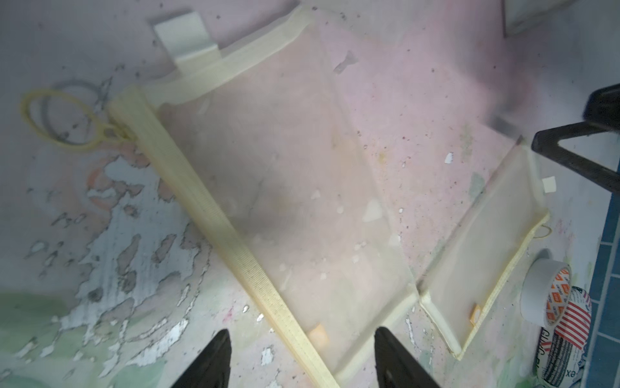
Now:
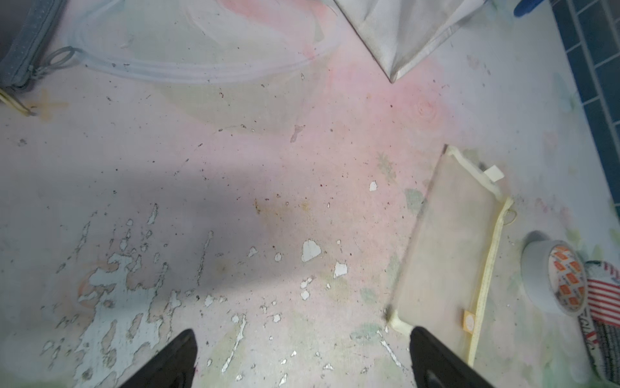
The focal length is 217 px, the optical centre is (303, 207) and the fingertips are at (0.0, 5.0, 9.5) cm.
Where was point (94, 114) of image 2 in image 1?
out of view
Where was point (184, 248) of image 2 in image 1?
[240, 164]
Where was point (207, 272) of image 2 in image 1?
[262, 204]
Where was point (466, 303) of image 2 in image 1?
[479, 299]
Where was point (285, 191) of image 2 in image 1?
[367, 130]
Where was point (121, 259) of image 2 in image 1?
[155, 153]
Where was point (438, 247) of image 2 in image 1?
[478, 242]
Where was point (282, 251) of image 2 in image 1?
[346, 203]
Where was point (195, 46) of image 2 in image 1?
out of view
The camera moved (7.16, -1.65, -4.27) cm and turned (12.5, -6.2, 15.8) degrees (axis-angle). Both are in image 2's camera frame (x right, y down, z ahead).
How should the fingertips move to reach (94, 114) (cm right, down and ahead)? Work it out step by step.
In image 1: out of view, so can't triangulate
Estimated depth: about 17.1 cm
Right of the camera: about -16.4 cm
Down from the camera: about -6.9 cm
From the fingertips = (right, down, depth) - fingertips = (-16.4, -6.9, 17.1) - (0.0, 5.0, 9.5) = (-16.4, -11.9, 7.6) cm
Is that point where the fingertips would close? no
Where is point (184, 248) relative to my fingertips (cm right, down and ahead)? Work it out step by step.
In image 1: (240, 164)
Lens distortion: small
Without the rotation = (240, 164) rotated by (-12.5, 6.2, -15.8) degrees = (263, 227)
Parallax in x = 263 - 184 = 79 px
Pixels from centre = 263 - 303 = -40 px
Depth = (focal length * move right - pixels from centre * move ahead) / parallax = (217 * 7.16 - (-40) * (-4.27)) / 79 = (1553.72 - 170.8) / 79 = 1382.92 / 79 = 17.5 cm
Right of the camera: about -9.6 cm
Down from the camera: about 3.0 cm
From the fingertips = (right, down, depth) - fingertips = (-9.6, 3.0, 17.5) - (0.0, 5.0, 9.5) = (-9.6, -2.0, 8.0) cm
Is that point where the fingertips would close? no
